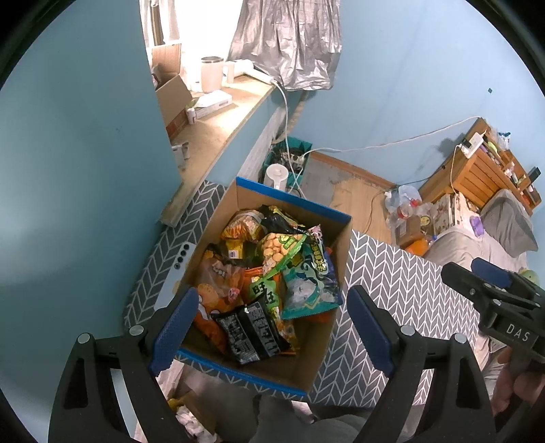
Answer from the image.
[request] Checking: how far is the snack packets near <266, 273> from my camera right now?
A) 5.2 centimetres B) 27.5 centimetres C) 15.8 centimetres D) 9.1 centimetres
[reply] B)
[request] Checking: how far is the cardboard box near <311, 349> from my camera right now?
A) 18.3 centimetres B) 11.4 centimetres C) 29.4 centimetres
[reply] C)
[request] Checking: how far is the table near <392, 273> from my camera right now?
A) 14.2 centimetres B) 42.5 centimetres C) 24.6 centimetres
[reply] B)
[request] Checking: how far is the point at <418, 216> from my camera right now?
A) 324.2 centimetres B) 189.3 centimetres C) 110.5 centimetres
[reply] C)
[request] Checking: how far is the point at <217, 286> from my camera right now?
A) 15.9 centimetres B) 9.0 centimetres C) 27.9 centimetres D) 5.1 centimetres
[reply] C)
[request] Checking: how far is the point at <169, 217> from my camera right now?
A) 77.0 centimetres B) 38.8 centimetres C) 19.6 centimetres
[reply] B)
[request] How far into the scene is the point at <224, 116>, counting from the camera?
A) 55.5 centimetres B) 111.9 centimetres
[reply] A)
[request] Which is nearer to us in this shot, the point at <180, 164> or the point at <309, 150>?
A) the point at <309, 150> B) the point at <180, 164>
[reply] B)
